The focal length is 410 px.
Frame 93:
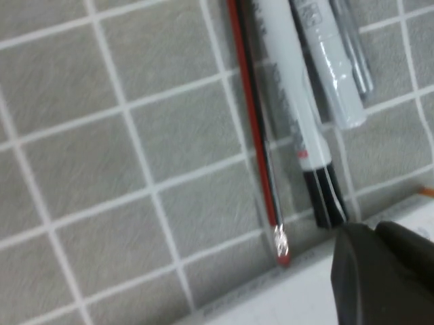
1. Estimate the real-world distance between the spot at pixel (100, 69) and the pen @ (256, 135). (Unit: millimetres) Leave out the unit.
77
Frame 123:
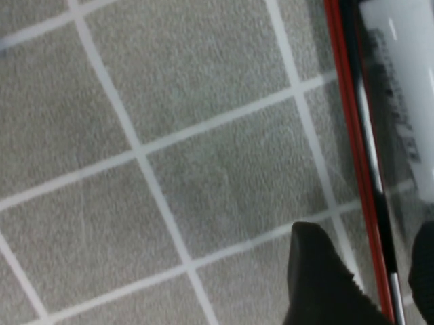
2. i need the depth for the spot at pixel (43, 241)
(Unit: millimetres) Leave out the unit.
123
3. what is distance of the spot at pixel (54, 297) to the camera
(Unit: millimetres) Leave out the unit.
128
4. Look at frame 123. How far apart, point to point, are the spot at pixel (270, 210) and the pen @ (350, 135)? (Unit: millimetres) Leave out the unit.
32
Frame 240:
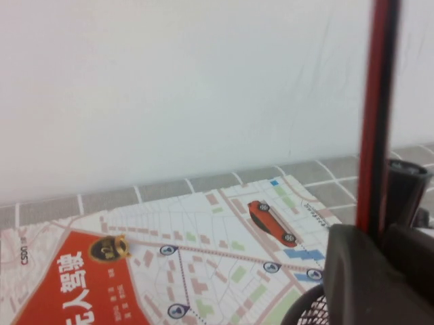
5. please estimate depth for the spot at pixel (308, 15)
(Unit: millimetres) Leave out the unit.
353
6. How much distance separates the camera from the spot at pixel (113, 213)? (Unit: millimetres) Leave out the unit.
353
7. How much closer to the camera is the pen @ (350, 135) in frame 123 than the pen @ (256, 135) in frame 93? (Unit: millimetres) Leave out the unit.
79
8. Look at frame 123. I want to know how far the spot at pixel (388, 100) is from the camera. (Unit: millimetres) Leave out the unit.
112
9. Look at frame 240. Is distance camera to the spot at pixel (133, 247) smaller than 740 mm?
Yes
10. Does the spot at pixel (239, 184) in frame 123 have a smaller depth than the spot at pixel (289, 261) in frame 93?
Yes
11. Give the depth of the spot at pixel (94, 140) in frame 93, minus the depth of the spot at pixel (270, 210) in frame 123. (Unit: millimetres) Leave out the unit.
60
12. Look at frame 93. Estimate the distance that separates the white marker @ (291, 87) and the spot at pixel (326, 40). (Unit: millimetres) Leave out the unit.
27
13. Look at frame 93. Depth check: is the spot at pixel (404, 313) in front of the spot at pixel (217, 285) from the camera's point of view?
Yes
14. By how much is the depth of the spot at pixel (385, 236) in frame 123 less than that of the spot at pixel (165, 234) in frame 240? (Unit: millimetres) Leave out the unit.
198
